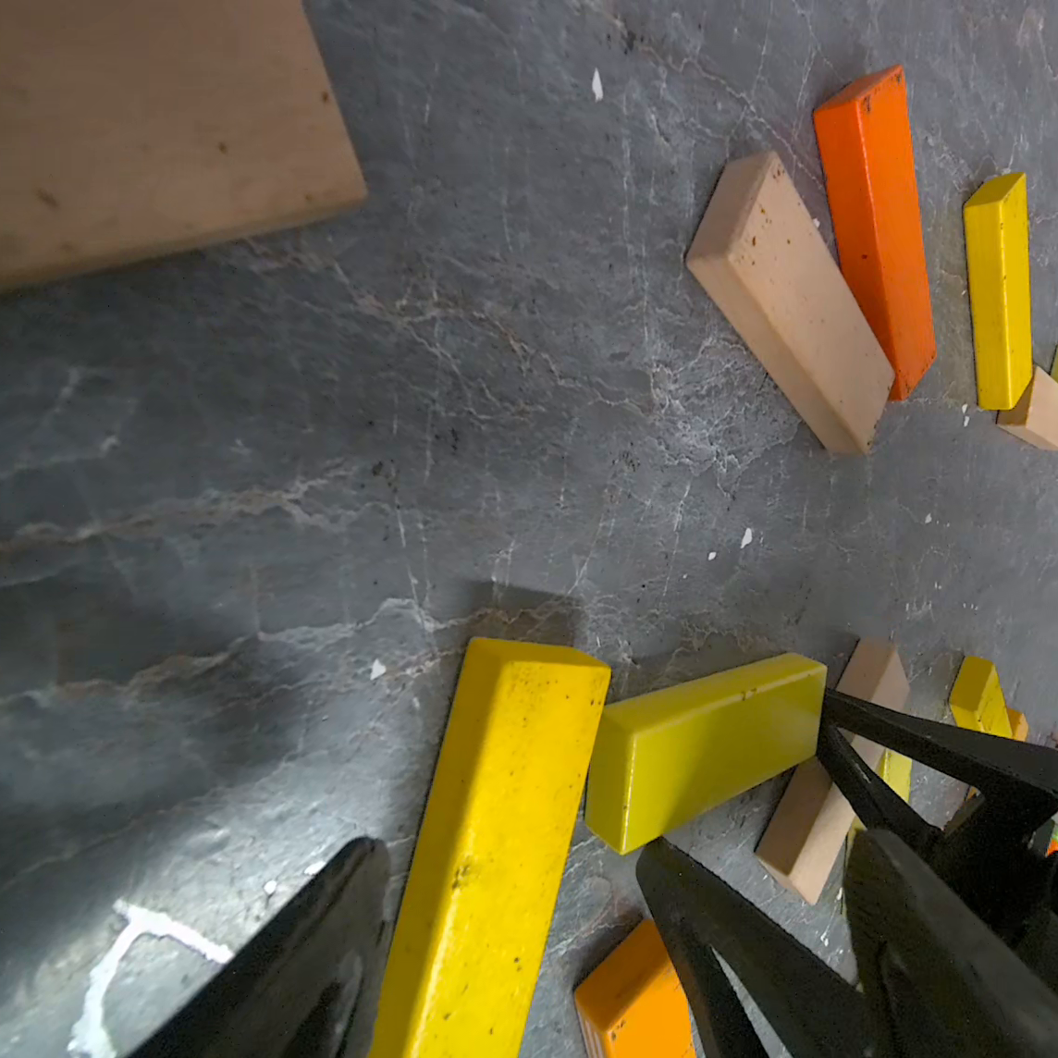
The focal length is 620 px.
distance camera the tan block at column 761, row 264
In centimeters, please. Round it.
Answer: 15
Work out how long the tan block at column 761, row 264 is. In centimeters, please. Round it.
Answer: 9
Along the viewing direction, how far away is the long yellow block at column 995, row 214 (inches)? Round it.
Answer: 10
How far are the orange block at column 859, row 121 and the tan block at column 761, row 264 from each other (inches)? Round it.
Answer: 2
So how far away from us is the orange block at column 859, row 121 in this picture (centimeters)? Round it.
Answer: 17
